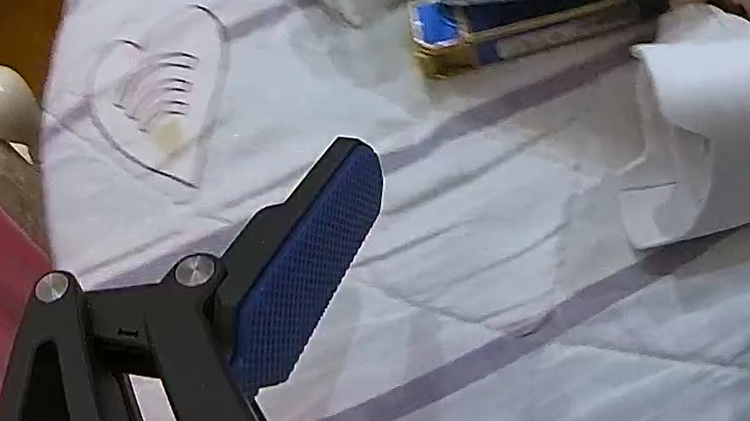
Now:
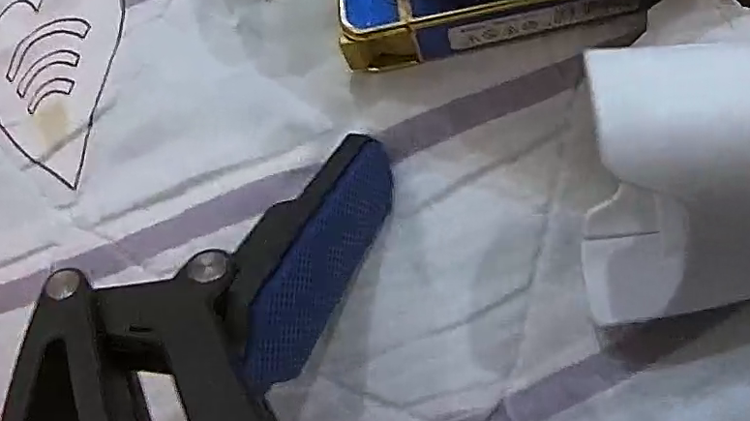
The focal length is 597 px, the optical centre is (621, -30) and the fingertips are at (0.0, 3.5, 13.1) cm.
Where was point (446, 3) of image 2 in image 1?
[495, 22]
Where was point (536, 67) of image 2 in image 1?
[565, 67]
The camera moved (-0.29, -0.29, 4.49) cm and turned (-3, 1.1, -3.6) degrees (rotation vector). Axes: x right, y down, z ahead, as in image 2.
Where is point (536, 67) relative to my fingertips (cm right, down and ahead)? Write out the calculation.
Match in image 1: (565, 67)
Lens distortion: small
With the camera's turn undone = (565, 67) rotated by (3, -1.1, 3.6) degrees = (549, 31)
Parallax in y = 31 − 67 = -36 px
Pixels from centre = 31 − (-30) = 61 px
Depth = (focal length × move down − pixels from centre × move ahead) / parallax = (597 × (-0.29) − 61 × 4.49) / (-36) = (-173.13 − 273.89) / (-36) = -447.02 / (-36) = 12.4 cm
Right of the camera = (x − centre x) × depth / focal length = (536 − 621) × 12.4 / 597 = -1.8 cm
Down from the camera = (y − centre y) × depth / focal length = (67 − (-30)) × 12.4 / 597 = 2.0 cm
Offset = (right, down, depth) − fingertips = (-1.8, 2.0, 12.4) − (0.0, 3.5, 13.1) = (-1.8, -1.5, -0.7) cm
If I closed now, would that point be between the fingertips? maybe
